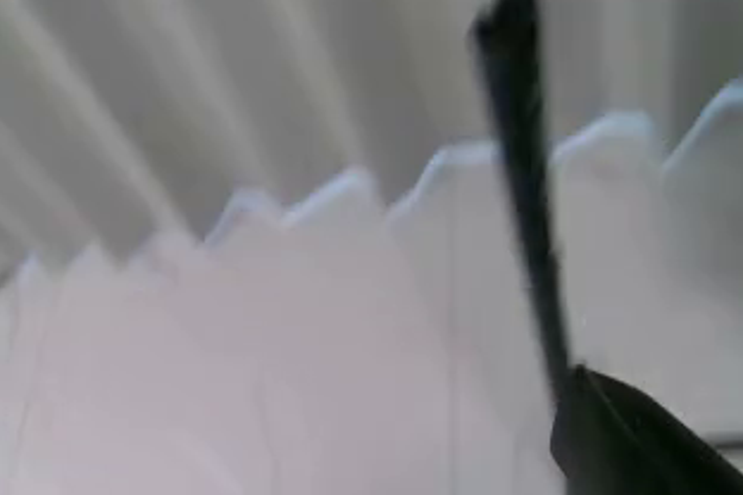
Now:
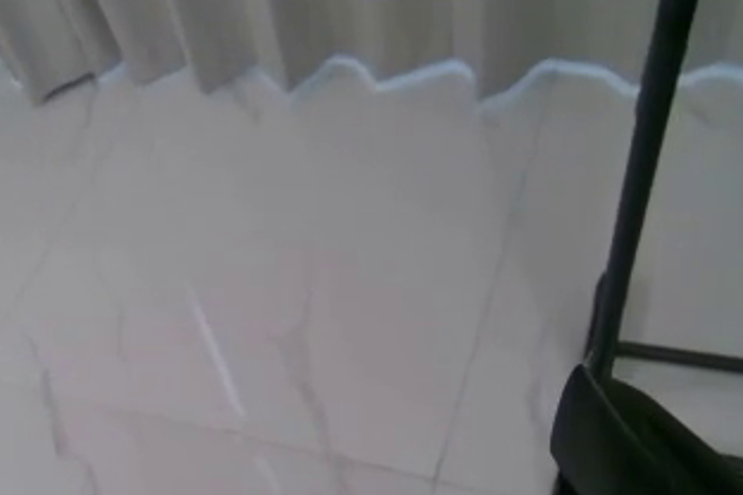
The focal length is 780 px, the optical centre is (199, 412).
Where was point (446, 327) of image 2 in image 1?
[418, 464]
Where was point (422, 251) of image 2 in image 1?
[372, 384]
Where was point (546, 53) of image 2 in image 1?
[438, 141]
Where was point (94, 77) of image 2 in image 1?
[10, 275]
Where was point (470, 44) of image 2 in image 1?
[357, 151]
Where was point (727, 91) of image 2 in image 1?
[623, 139]
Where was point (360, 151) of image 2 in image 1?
[284, 289]
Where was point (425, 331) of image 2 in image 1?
[398, 474]
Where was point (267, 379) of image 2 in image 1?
out of view
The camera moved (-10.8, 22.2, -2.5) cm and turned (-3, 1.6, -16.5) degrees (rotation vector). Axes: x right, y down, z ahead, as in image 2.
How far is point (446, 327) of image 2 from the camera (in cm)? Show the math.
Match in image 1: (418, 464)
Lens distortion: small
Corrected for the turn = (418, 464) rotated by (3, -1.6, 16.5) degrees = (376, 480)
Disparity in y = 480 - 327 = 153 px
Pixels from centre = 480 - 412 = 68 px
Depth = (focal length * move down - pixels from centre * move ahead) / disparity = (780 * 22.2 - 68 * (-2.5)) / 153 = (17316 - (-170)) / 153 = 17486 / 153 = 114.3 cm
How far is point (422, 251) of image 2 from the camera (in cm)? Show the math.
Match in image 1: (372, 384)
Lens distortion: small
Corrected for the turn = (372, 384) rotated by (3, -1.6, 16.5) degrees = (356, 391)
Disparity in y = 391 - 251 = 140 px
Pixels from centre = 391 - 412 = -21 px
Depth = (focal length * move down - pixels from centre * move ahead) / disparity = (780 * 22.2 - (-21) * (-2.5)) / 140 = (17316 - 52.5) / 140 = 17263.5 / 140 = 123.3 cm
